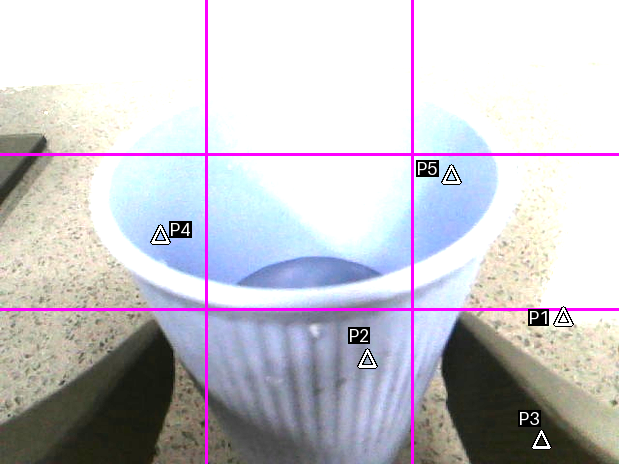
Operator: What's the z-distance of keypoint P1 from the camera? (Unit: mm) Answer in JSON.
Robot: {"estimate_mm": 191}
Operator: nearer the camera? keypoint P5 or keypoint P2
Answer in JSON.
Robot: {"estimate": "keypoint P2"}
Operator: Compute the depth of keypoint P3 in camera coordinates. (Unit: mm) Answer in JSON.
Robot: {"estimate_mm": 73}
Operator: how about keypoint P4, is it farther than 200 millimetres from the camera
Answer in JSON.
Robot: {"estimate": false}
